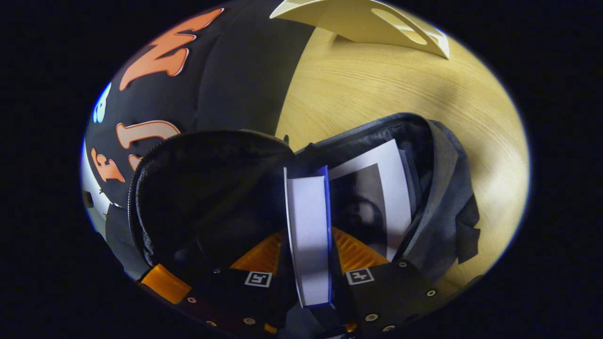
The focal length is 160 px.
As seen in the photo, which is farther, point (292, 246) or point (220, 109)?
point (220, 109)

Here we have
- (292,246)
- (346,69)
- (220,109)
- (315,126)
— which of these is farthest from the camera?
(220,109)

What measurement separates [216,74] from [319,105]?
13.70 inches

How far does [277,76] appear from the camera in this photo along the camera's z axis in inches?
16.92

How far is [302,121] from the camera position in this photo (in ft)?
1.339

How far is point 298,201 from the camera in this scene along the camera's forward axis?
120 millimetres

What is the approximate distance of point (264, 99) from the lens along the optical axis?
1.579 ft

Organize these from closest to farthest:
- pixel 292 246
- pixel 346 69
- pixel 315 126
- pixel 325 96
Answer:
pixel 292 246 < pixel 346 69 < pixel 325 96 < pixel 315 126

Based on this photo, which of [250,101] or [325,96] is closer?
[325,96]

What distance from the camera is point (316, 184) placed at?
0.123 m

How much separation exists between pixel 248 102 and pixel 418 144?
0.523 meters

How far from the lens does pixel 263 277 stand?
62 millimetres

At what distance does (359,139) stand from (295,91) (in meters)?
0.372

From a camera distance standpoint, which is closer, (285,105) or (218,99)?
(218,99)

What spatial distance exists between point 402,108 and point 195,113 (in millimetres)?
554

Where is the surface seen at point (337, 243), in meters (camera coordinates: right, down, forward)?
(0.029, 0.066, 0.112)

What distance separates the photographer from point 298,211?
4.67 inches

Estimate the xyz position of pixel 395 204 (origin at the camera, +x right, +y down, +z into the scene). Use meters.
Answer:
(0.098, 0.037, 0.134)

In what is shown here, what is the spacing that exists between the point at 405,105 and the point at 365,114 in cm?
7.6

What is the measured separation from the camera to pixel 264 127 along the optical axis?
582mm

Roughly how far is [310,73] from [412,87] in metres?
0.323

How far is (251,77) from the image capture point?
38.5 cm

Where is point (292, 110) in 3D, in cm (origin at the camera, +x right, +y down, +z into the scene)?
(-3.4, -24.2, 47.1)
